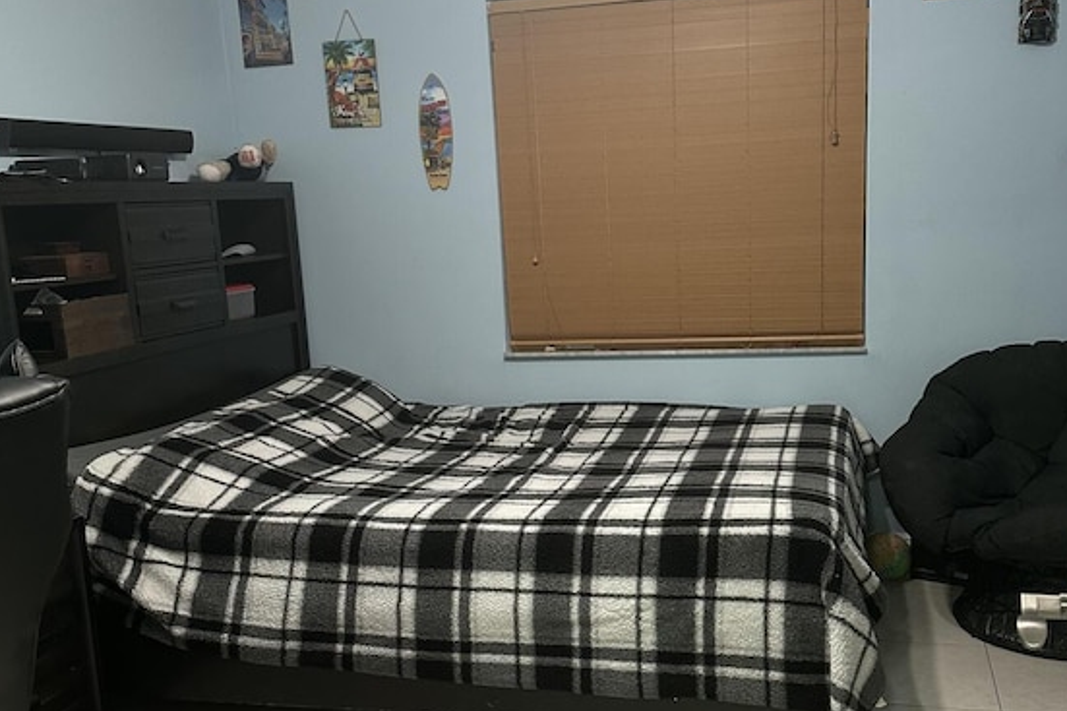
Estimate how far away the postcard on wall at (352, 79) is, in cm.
430.5
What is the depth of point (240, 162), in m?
4.238
